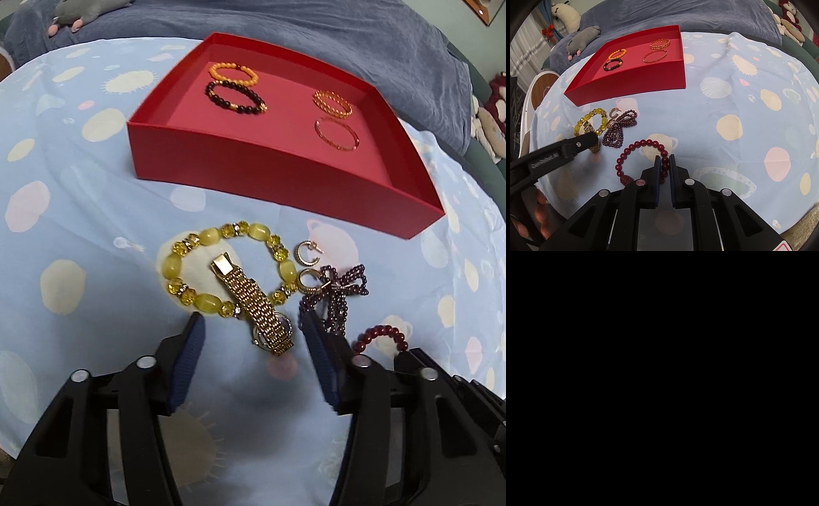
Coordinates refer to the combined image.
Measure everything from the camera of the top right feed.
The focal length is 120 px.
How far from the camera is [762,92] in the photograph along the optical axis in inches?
5.60

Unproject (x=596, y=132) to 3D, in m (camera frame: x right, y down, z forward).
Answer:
(-0.106, 0.004, 0.164)

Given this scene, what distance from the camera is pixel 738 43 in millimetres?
220

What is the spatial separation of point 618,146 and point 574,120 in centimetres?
14.2

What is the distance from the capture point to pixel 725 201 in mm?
56

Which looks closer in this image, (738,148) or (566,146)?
(566,146)

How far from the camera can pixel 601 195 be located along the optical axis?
60 millimetres

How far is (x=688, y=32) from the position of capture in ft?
1.050

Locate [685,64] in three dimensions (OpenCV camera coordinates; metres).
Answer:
(0.039, -0.127, 0.204)

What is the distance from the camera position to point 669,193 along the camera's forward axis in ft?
0.356

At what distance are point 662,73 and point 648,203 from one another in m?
0.146

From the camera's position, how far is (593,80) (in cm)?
15.3

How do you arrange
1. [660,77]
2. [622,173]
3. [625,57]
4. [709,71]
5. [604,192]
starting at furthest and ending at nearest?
[625,57] > [709,71] > [660,77] > [622,173] > [604,192]

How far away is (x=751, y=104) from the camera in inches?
5.32

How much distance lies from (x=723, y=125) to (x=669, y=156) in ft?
0.241

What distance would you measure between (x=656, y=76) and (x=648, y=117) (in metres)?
0.058

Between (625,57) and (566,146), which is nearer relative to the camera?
(566,146)
